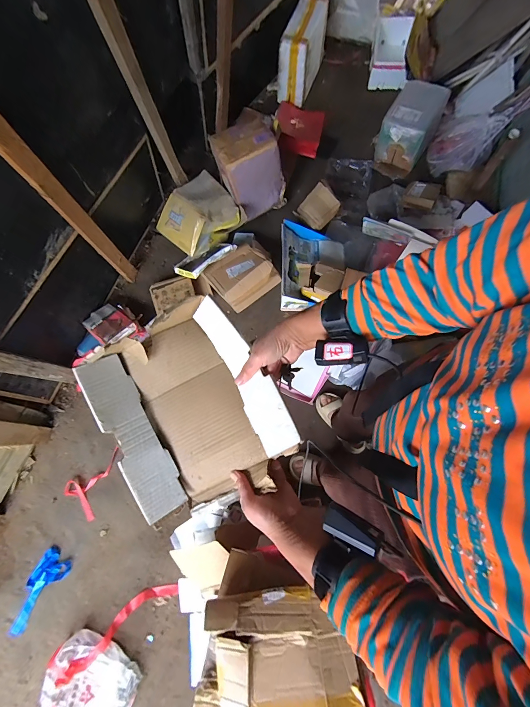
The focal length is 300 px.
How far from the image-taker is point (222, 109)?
152.3 centimetres

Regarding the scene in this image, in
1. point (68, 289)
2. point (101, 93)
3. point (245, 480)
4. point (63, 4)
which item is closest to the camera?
point (245, 480)

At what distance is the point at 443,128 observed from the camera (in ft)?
4.82

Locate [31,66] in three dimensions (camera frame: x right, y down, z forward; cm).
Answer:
(-64.9, -79.6, 82.1)

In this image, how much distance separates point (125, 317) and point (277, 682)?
1294 millimetres

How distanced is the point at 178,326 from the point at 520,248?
44.4 centimetres

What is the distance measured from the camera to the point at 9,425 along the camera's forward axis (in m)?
1.08

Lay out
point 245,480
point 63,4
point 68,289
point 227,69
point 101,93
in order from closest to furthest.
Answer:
point 245,480 → point 63,4 → point 101,93 → point 68,289 → point 227,69

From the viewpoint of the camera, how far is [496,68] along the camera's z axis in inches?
58.02

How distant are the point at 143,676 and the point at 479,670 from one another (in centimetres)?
135.5

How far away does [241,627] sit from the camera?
71.0 centimetres

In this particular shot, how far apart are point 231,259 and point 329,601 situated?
1246 millimetres

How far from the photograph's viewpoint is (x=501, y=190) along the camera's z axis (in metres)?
1.49

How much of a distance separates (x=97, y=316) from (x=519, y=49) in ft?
7.62

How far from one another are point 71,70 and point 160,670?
2.00 metres

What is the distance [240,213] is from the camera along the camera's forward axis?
4.636 ft

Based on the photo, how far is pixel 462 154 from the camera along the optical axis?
4.871 feet

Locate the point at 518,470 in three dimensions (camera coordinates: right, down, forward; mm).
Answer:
(157, 73, 183)

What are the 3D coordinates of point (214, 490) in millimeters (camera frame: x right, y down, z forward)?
(-85, 229, 493)

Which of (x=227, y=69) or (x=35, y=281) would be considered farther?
(x=227, y=69)

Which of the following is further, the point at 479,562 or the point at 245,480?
the point at 245,480

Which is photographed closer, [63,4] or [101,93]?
[63,4]

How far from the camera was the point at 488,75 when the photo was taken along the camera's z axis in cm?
150.4
